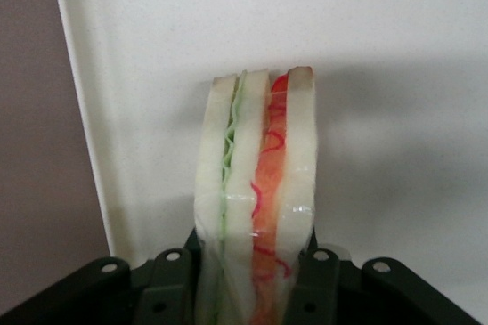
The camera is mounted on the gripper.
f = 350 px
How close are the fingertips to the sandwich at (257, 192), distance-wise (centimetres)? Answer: 5.1
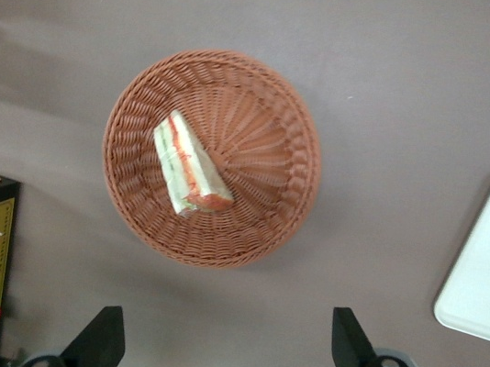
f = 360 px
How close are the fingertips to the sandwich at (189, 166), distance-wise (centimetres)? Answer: 29.1
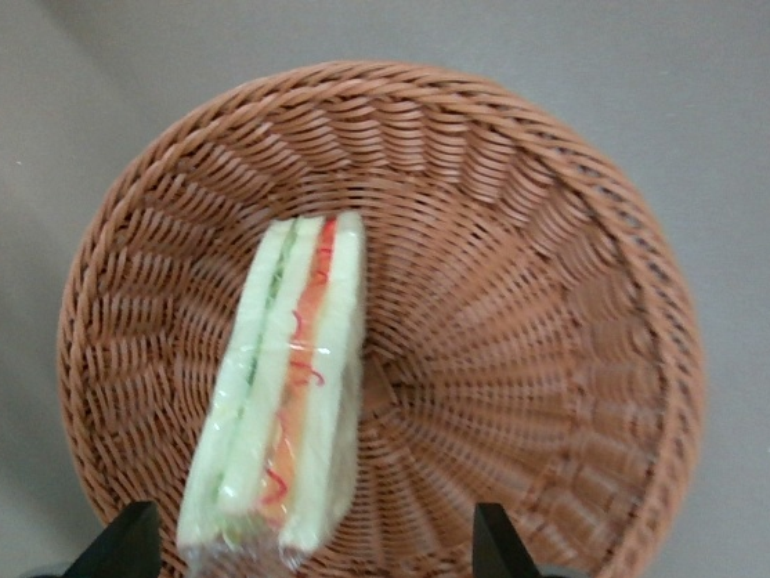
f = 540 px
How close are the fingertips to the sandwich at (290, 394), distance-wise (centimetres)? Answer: 5.1
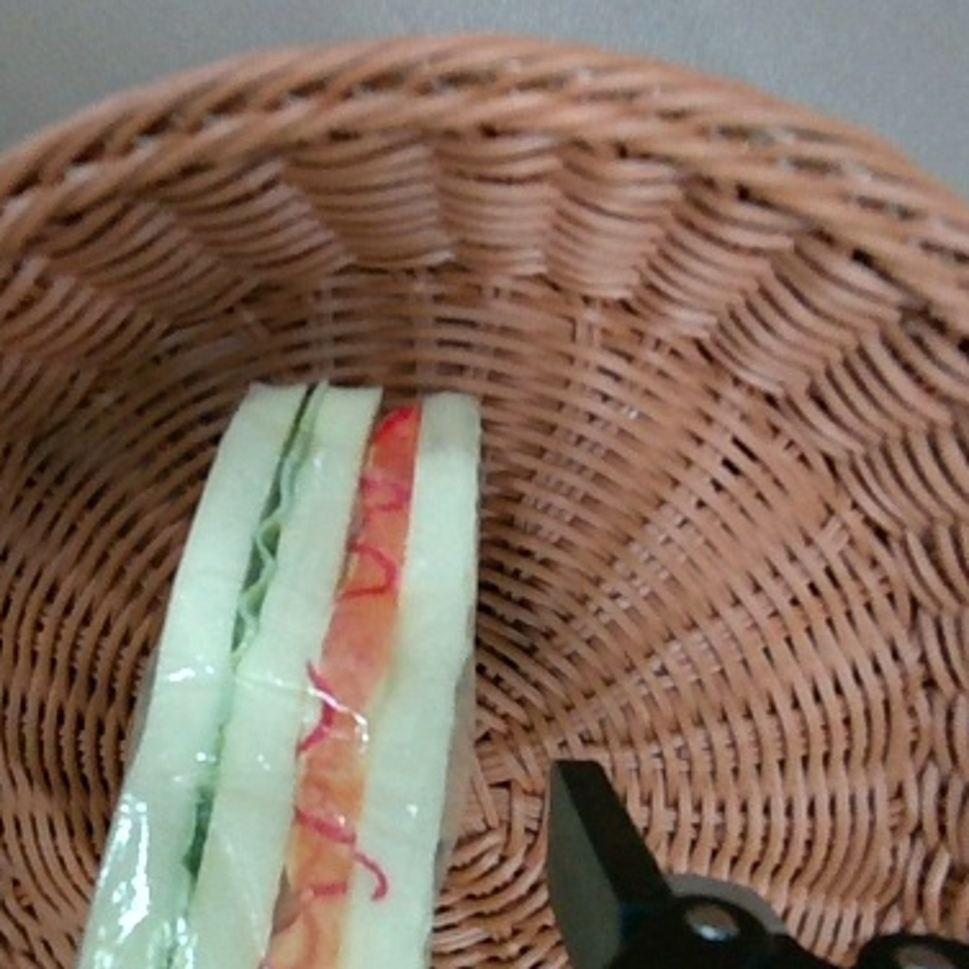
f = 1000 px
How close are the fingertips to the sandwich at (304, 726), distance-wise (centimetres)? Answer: 1.6
